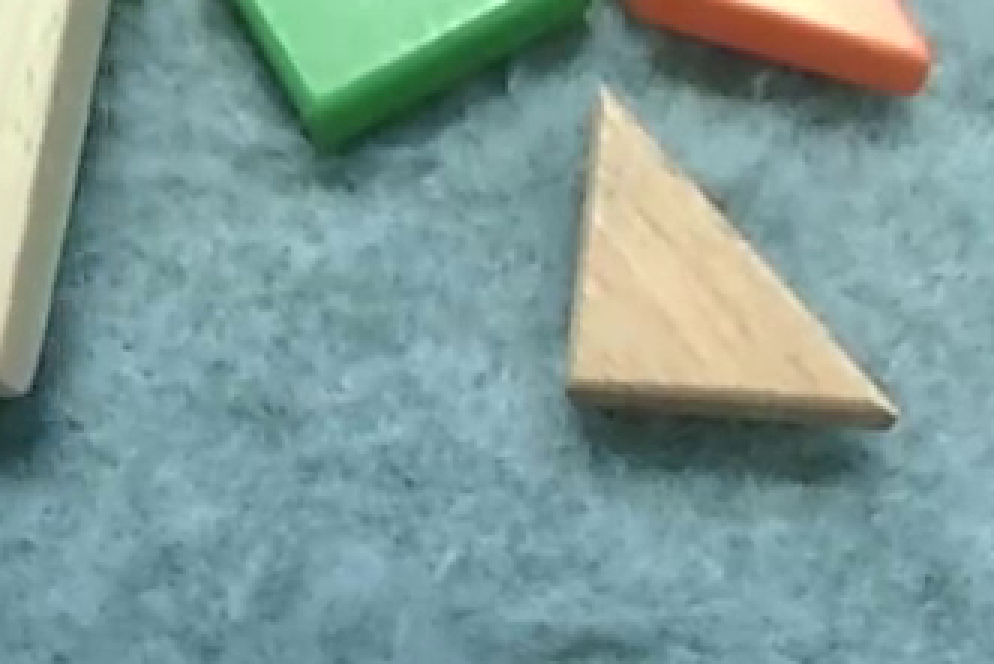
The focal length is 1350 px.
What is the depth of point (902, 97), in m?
0.159
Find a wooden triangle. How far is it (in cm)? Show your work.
Position in the image: (692, 325)
Edges: (589, 401), (756, 249)
Apparent size = sqrt((756 - 589)^2 + (401 - 249)^2) = 226 px
Real size ≈ 2.4 cm
Distance = focal length * real size / apparent size = 1350 * 2.4 / 226 = 14.3 cm
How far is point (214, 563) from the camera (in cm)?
14.9
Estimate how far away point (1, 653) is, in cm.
14.7
